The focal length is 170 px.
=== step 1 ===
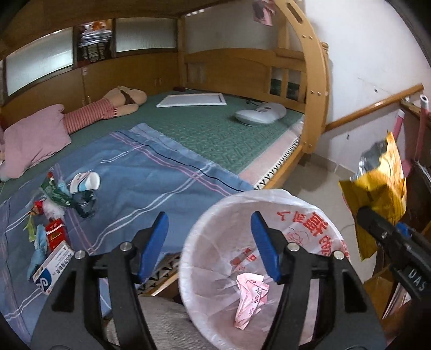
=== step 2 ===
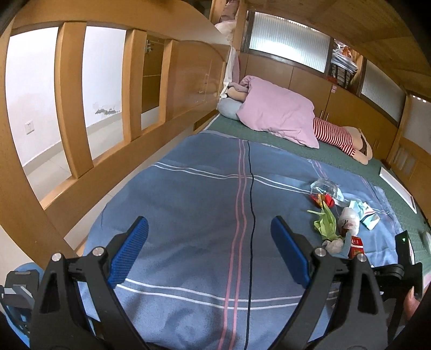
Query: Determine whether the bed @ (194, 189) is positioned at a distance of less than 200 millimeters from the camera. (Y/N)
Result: N
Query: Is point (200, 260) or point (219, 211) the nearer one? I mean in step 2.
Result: point (200, 260)
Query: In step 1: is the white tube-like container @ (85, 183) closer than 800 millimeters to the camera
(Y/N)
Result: Y
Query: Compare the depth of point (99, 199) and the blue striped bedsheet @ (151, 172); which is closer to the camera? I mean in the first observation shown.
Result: point (99, 199)
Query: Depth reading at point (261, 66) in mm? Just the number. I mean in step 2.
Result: 1086
